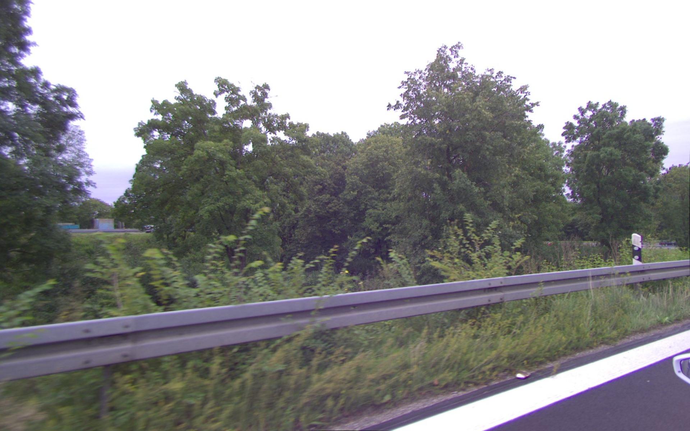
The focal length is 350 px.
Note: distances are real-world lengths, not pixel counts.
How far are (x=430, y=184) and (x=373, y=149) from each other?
851 inches

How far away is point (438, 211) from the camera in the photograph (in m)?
11.6

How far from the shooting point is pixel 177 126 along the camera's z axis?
1962 cm

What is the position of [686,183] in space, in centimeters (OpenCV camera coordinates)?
(4711, -461, 4911)

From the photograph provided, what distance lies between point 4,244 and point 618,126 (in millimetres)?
34112

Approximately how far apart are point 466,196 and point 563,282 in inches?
225

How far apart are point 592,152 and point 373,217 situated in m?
16.8

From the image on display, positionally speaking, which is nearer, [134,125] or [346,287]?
[134,125]

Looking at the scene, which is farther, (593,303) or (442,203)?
(442,203)

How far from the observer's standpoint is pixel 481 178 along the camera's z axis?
1096 cm

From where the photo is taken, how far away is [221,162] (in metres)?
16.4

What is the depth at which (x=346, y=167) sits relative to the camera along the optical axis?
1351 inches

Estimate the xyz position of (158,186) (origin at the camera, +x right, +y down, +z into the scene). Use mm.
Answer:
(-9977, -1573, 18635)

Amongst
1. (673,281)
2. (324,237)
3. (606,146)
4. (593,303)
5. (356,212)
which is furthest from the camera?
(324,237)

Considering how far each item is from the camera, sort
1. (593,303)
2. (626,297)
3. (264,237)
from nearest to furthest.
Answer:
(593,303), (626,297), (264,237)

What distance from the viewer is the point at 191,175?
1890 centimetres

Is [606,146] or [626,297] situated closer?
[626,297]

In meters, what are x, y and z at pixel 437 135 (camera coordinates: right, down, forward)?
(2.86, -2.54, 11.26)

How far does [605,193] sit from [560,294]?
2661cm

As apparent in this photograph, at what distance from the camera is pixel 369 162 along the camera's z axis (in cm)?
3523

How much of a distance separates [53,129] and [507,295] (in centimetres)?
1887

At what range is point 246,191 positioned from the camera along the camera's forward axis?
15.7m

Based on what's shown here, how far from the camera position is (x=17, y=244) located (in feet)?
44.9
